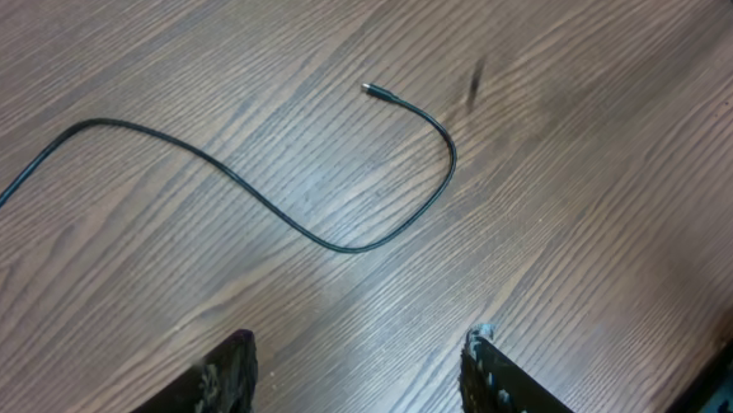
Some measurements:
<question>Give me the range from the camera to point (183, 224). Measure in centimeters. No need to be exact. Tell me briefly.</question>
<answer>35 centimeters or so.</answer>
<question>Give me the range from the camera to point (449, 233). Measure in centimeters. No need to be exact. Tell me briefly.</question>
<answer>39 centimeters or so.</answer>
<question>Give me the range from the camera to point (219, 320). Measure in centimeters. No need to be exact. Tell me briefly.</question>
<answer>35 centimeters or so.</answer>
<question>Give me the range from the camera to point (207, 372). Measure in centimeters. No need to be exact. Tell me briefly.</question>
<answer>7 centimeters or so.</answer>
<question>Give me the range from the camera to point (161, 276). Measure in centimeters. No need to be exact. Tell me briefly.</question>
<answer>35 centimeters or so.</answer>
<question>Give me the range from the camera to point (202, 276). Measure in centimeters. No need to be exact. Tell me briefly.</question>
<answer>35 centimeters or so.</answer>
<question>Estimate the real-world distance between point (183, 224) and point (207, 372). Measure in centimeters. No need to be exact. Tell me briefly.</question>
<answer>Around 31 centimeters, point to point.</answer>
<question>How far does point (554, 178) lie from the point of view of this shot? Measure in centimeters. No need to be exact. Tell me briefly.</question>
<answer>I'd say 41 centimeters.</answer>
